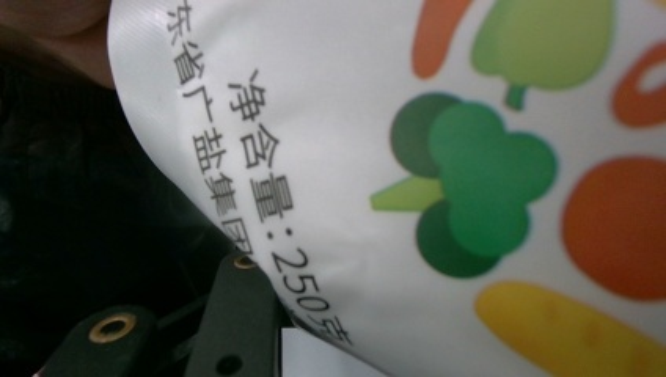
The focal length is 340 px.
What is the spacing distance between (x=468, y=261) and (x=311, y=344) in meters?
0.179

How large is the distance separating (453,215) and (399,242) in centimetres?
1.0

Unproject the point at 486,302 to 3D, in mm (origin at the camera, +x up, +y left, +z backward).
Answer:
(-18, -25, -55)

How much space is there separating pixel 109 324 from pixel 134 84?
0.054 m

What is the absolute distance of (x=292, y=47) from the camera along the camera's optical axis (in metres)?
0.060

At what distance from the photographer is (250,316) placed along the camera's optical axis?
2.67 inches

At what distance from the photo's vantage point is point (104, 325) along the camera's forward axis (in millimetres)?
66

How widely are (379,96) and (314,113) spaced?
0.012 meters

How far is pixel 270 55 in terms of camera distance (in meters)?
0.063

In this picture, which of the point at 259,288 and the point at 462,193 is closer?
the point at 462,193

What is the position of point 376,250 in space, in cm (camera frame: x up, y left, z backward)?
(-1.1, -0.8, -6.0)

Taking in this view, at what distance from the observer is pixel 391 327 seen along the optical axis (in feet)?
0.212

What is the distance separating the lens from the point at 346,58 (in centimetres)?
5.6

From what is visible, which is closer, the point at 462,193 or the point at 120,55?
the point at 462,193

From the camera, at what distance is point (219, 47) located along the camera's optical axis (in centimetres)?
6.8

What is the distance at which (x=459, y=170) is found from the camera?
0.170 ft

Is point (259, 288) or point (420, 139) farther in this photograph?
point (259, 288)

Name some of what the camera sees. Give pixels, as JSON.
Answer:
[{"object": "printed bag", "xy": [440, 157]}]
